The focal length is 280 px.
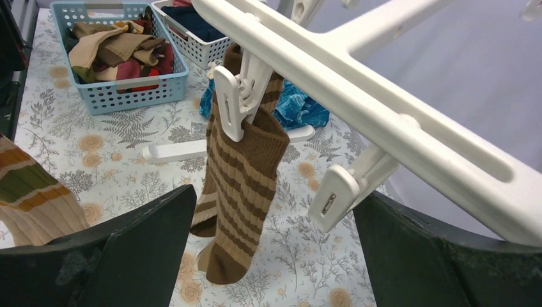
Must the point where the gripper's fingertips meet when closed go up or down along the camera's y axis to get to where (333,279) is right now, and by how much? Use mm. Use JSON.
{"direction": "down", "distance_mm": 193}

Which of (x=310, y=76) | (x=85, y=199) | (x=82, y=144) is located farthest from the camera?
(x=82, y=144)

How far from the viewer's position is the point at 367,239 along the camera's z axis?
4.94 inches

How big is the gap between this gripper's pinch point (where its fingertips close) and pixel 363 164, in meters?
0.058

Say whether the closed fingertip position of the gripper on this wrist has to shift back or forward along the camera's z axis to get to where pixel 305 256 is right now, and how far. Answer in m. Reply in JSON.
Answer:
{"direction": "forward", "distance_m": 0.340}

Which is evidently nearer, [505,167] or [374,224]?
[505,167]

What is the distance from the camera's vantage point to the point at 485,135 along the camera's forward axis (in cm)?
46.6

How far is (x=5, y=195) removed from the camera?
0.214m

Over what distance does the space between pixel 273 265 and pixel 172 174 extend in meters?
0.245

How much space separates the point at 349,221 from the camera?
557 mm

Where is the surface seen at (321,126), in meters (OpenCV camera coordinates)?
(0.122, -0.077, 0.704)

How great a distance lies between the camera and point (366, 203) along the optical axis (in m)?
0.127

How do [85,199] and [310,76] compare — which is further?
[85,199]

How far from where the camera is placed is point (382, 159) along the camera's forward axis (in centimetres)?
10.0

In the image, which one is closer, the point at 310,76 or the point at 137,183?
the point at 310,76

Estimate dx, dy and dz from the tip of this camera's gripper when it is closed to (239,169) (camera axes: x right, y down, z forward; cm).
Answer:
(-2.6, -0.8, 6.8)

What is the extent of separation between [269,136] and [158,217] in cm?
10.0

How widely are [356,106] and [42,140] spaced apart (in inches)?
23.42

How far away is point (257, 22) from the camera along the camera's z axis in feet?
0.355

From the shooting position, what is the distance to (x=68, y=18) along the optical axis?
636 mm

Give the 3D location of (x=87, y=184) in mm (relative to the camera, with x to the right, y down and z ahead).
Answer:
(-315, 47, 463)

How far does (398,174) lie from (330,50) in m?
0.603

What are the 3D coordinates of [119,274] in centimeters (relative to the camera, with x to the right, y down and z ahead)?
(-4.5, 3.4, 8.0)

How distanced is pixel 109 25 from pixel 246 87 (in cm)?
72.5

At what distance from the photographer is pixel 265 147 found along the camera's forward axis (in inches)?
7.73

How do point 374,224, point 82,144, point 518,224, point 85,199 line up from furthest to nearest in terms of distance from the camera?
point 82,144 → point 85,199 → point 374,224 → point 518,224

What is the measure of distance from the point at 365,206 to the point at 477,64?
0.483 m
